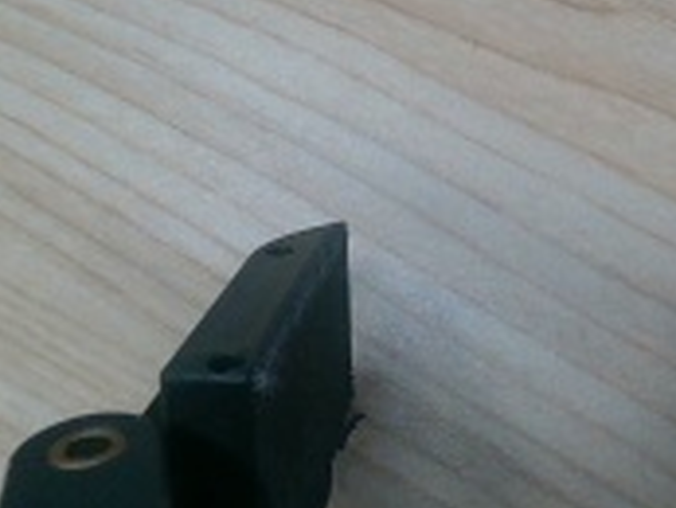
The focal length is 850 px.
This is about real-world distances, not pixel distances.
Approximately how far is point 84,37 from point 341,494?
0.09m

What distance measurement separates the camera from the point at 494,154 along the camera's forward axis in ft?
0.41

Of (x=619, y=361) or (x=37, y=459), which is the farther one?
(x=619, y=361)

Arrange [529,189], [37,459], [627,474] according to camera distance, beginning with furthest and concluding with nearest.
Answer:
[529,189] > [627,474] > [37,459]

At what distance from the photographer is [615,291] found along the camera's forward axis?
0.366ft

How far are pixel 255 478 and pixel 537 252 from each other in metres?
0.06

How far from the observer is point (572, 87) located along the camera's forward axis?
0.13 metres

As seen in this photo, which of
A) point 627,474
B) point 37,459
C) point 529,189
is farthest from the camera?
point 529,189

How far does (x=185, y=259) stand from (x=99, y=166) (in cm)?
2.2

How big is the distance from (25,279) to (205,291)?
2.5 cm

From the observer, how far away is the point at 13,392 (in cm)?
11.8

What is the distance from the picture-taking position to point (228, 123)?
136 mm

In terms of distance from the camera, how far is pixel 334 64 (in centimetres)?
13.9

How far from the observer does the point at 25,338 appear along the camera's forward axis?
12.1 cm

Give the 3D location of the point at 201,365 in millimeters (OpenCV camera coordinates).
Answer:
(-10, 9, 70)

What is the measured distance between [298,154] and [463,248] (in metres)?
0.03

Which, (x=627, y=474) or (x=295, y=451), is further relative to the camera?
(x=627, y=474)

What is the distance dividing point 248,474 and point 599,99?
8.6 cm

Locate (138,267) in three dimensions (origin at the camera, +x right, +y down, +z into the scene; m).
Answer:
(-0.027, 0.002, 0.124)

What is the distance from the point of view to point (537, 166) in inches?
4.86

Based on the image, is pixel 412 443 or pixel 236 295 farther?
pixel 412 443

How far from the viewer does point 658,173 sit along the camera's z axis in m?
0.12

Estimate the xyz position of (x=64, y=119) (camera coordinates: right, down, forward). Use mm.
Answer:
(-41, -21, 140)
